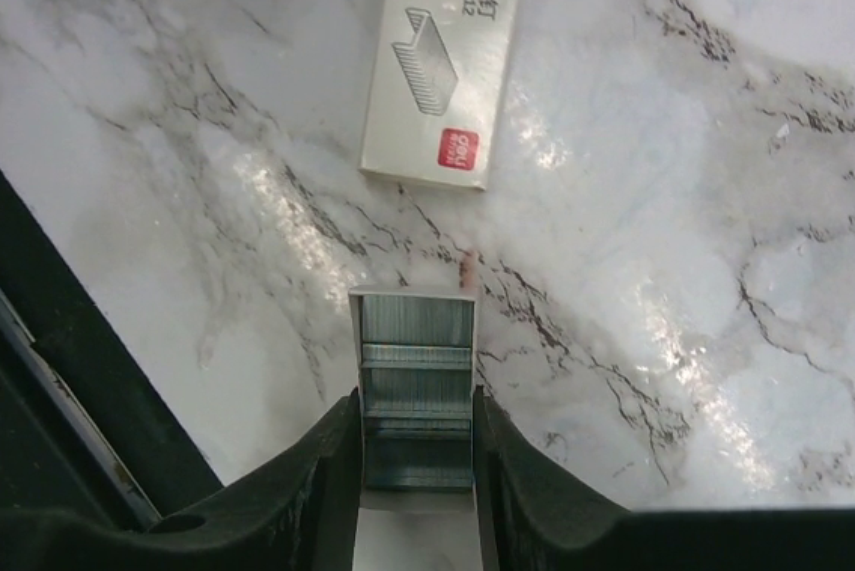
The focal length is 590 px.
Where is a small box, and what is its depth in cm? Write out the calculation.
Location: (449, 17)
Opposite edges: (375, 62), (504, 80)
Size in pixels = √((504 − 375)² + (80 − 62)²) = 130 px
Physical size ≈ 2.9 cm
Depth = focal length × physical size ÷ size in pixels = 590 × 2.9 ÷ 130 = 13.2 cm
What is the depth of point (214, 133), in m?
0.15
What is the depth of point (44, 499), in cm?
17.4
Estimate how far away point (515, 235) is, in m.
0.15
